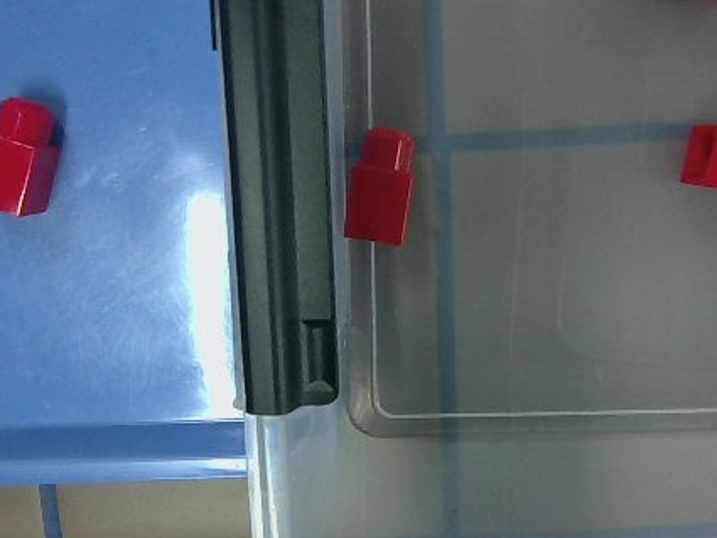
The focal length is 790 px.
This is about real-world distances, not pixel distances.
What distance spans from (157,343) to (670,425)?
29.8 cm

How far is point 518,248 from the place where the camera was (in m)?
0.43

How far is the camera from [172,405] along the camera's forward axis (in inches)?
18.20

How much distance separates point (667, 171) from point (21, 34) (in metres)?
0.35

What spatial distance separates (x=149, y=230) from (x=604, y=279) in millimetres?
255

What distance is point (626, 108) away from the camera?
16.41 inches

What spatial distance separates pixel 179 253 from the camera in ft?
1.47

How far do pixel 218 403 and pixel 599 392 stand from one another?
0.721 ft

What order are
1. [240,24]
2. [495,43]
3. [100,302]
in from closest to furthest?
[240,24]
[495,43]
[100,302]

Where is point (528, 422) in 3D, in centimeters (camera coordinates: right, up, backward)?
(9.7, -8.8, -44.6)

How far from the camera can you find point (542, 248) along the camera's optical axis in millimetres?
431

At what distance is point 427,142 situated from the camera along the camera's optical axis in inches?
16.67

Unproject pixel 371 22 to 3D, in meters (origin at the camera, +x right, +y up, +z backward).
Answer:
(0.007, 0.127, -0.413)

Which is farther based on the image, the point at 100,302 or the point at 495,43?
the point at 100,302

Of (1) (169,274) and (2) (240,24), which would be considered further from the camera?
(1) (169,274)

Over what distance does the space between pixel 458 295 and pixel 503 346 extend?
0.129 ft

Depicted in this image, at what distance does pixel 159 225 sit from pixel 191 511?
0.563ft

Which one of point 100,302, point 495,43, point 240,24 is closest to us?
point 240,24

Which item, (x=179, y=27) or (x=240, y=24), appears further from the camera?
(x=179, y=27)

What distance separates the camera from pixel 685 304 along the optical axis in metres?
0.43

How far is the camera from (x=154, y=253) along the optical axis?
1.470ft

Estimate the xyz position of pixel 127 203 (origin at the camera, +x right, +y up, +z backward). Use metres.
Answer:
(-0.128, 0.036, -0.444)

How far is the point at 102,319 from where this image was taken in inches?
17.97
